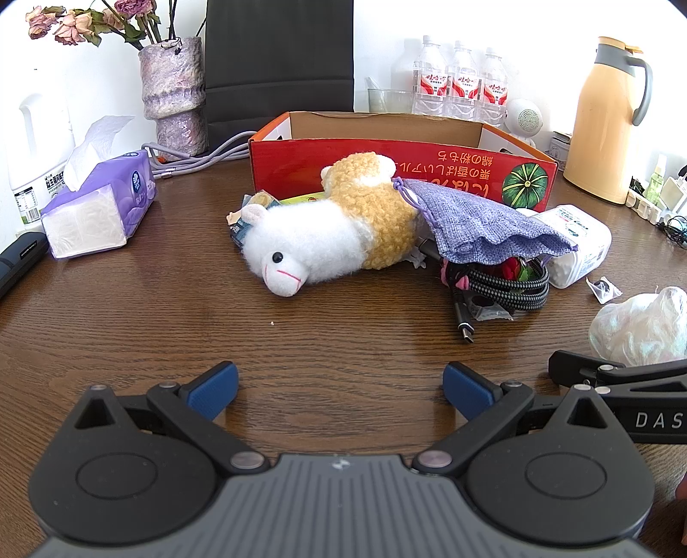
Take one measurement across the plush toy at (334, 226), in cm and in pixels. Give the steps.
True size ~ 10.6 cm
Opposite edges: (249, 267), (401, 195)
Size in pixels = sqrt((401 - 249)**2 + (267 - 195)**2) = 168 px
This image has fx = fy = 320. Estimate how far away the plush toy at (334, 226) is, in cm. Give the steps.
Distance = focal length * true size / size in pixels = 320 * 10.6 / 168 = 20.2 cm
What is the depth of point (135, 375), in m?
0.151
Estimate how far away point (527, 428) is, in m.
0.081
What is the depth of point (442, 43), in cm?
44.8
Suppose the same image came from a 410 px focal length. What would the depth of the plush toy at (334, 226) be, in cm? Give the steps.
Distance = focal length * true size / size in pixels = 410 * 10.6 / 168 = 25.9 cm
